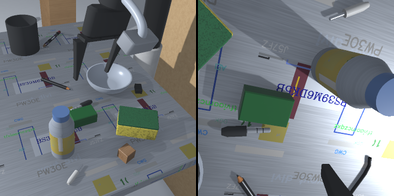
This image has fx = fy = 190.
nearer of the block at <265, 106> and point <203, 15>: Point <203, 15>
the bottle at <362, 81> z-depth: 0.156 m
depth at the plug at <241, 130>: 0.228 m
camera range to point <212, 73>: 0.208 m
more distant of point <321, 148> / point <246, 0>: Point <321, 148>
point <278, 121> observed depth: 0.221 m
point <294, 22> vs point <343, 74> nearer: Point <343, 74>
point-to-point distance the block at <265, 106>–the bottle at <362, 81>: 0.103 m
